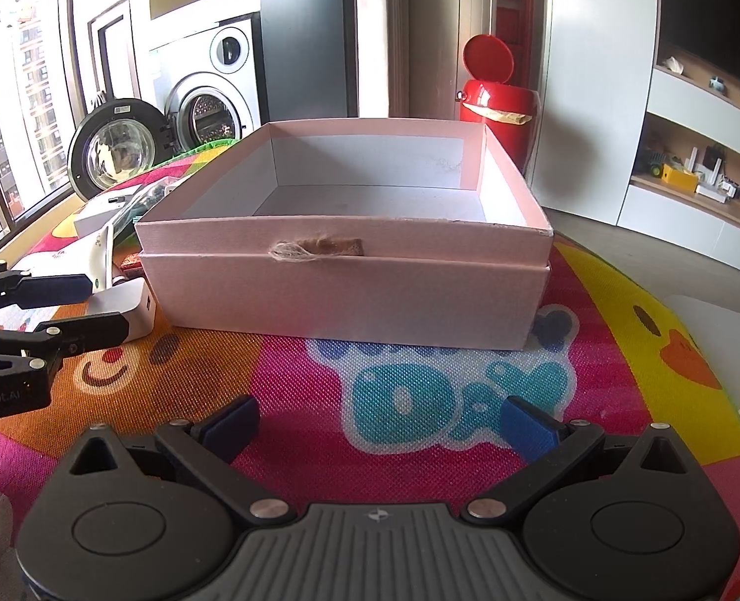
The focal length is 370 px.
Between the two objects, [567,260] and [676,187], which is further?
[676,187]

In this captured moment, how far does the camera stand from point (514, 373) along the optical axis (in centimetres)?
16.5

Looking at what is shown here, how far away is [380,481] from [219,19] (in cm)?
152.2

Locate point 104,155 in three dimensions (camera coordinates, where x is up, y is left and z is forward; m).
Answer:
(0.660, 1.193, 1.247)

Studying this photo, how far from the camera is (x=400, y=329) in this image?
175mm

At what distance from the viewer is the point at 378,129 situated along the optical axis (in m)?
0.298

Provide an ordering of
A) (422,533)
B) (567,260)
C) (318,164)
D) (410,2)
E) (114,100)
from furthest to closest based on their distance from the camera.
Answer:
(114,100) > (410,2) > (318,164) > (567,260) > (422,533)

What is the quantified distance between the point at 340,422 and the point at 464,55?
4.173 feet

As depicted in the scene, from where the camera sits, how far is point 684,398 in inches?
5.78

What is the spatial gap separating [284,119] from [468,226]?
126.5cm

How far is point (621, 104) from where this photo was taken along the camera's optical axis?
3.447 feet

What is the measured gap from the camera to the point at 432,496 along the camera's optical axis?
0.401 feet

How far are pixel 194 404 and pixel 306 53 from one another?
1.210 m

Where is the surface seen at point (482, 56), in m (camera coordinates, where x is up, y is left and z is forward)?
(0.840, -0.378, 1.019)

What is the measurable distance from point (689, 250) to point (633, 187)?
45.9cm

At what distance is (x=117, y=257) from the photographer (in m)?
0.266

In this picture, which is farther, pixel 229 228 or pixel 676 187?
pixel 676 187

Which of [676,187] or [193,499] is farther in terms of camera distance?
[676,187]

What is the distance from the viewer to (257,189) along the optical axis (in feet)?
0.972

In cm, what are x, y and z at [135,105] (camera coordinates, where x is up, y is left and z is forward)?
(83.2, 99.2, 116.4)

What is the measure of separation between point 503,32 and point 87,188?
1.892m

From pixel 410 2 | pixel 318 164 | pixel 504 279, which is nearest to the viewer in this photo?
pixel 504 279

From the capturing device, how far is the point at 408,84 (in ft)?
3.740
